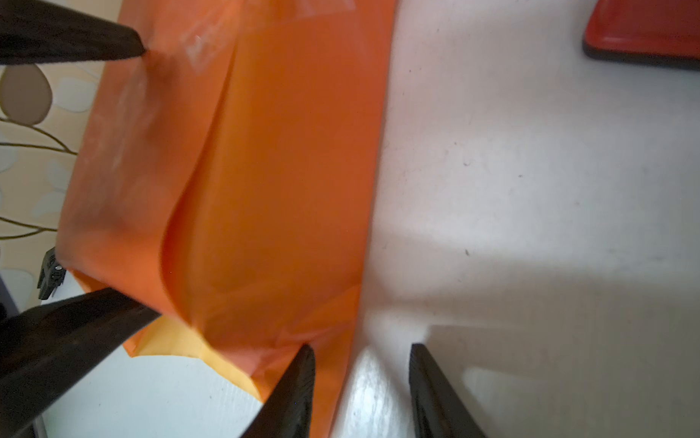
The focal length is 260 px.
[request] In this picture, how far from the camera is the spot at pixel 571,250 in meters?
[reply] Around 0.076 meters.
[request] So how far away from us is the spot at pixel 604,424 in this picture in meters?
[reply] Depth: 0.067 meters.
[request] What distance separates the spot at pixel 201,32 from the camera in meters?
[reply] It's 0.077 meters away.
